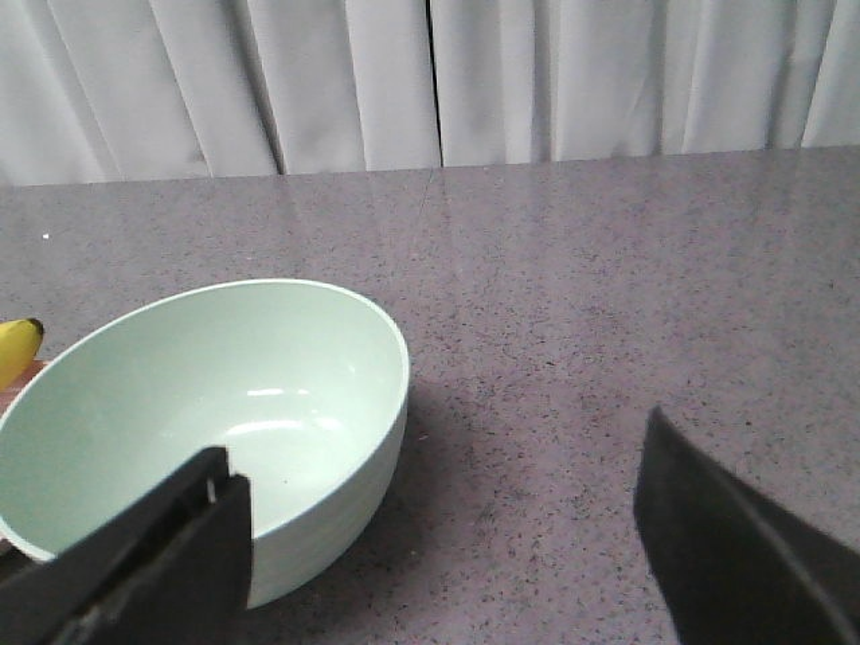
- What is the separation between the fingertips and the banana seen at column 22, row 335, in metres?
- about 0.438 metres
- What is the separation between the fingertips and the bowl seen at column 285, row 372, in metres?
- about 0.320 metres
